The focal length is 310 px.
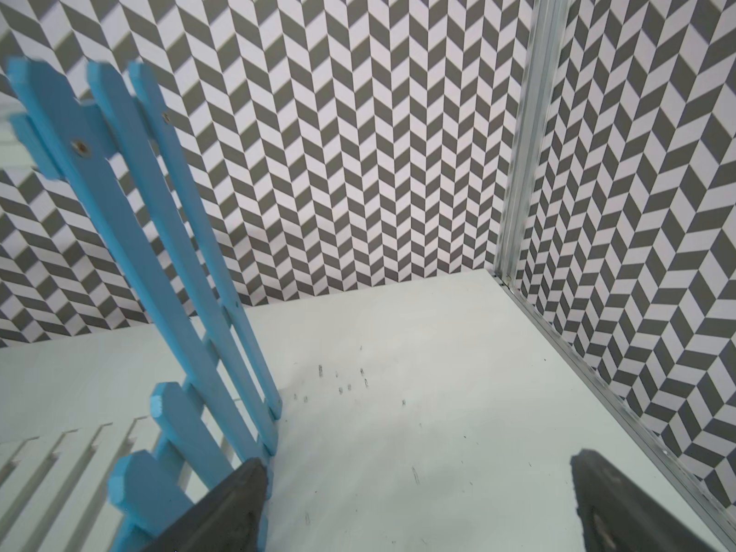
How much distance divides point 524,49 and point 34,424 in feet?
2.405

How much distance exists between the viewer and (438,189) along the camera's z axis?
0.507 meters

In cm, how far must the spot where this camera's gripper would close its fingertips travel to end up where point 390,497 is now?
22.4

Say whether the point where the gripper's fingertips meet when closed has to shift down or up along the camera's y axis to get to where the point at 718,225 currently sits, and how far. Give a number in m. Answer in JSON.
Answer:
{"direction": "up", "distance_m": 0.097}

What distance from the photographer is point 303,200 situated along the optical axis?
0.477m

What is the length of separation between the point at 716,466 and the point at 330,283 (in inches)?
20.29

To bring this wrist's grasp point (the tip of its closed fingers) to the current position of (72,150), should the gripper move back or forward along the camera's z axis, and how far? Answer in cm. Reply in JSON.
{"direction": "forward", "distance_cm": 4.0}

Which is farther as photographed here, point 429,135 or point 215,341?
point 429,135

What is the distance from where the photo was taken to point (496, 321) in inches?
18.13

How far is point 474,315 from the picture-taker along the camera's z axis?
47.4cm

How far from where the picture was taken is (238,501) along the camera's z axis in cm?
8.1

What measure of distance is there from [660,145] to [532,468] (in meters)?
0.324

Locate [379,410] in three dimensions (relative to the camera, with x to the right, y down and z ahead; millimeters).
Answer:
(15, 143, 345)

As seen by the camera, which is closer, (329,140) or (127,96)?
(127,96)

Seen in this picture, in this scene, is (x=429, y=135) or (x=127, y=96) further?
(x=429, y=135)

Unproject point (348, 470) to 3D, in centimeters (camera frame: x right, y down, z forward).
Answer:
(-1.7, 17.5, 29.4)

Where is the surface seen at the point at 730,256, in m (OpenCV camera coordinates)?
(0.308, -0.017, 0.231)

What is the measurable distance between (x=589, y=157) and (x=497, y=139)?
5.85 inches

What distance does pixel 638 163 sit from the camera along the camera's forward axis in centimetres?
30.5

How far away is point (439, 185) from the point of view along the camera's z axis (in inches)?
19.83

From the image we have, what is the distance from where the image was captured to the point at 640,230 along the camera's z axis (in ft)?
1.010

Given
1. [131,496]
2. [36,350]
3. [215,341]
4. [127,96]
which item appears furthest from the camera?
[36,350]

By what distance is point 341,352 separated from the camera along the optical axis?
42.1 cm

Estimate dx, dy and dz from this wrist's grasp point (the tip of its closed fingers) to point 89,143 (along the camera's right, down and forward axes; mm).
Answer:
(-126, -104, 47)

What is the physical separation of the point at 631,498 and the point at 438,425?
0.282 meters

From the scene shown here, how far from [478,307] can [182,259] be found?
0.422m

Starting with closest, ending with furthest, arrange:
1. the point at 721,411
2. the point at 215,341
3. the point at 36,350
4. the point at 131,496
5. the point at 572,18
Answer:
the point at 131,496 → the point at 215,341 → the point at 721,411 → the point at 572,18 → the point at 36,350
